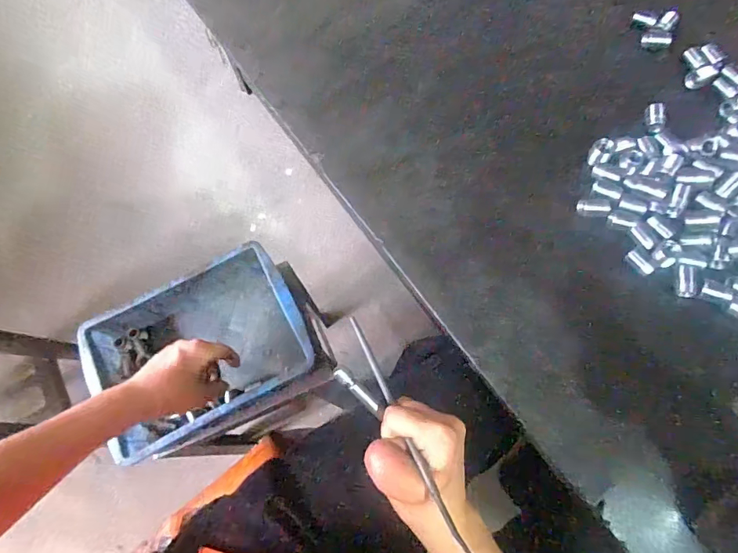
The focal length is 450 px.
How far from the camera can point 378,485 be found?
1.097 ft

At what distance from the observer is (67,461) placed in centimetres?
37.5

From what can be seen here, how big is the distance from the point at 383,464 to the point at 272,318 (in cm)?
31.4

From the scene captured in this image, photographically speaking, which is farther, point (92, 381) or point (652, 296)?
point (92, 381)

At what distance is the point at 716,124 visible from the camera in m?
0.404

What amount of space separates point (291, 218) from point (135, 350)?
55.6 centimetres

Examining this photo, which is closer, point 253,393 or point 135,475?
point 253,393

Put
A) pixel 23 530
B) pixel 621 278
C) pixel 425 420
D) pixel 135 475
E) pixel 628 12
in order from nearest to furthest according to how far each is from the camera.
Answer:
1. pixel 425 420
2. pixel 621 278
3. pixel 628 12
4. pixel 23 530
5. pixel 135 475

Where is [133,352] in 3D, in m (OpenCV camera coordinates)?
(-0.307, 0.099, 0.588)

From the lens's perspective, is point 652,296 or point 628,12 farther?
point 628,12

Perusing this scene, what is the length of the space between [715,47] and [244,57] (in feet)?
1.622

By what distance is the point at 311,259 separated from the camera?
3.399 ft

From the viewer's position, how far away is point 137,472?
0.938 meters

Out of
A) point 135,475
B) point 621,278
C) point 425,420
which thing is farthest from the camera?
point 135,475

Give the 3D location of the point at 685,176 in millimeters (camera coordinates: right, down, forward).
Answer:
(269, -85, 375)

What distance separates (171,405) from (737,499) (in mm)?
475

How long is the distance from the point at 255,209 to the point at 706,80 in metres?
0.909

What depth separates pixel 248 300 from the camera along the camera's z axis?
1.995ft

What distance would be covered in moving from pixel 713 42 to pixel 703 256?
0.246 metres

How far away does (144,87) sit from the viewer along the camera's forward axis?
4.255 ft

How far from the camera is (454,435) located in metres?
0.331

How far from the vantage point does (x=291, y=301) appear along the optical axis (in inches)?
21.50

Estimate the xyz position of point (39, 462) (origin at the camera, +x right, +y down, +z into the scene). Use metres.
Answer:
(-0.254, 0.143, 0.350)
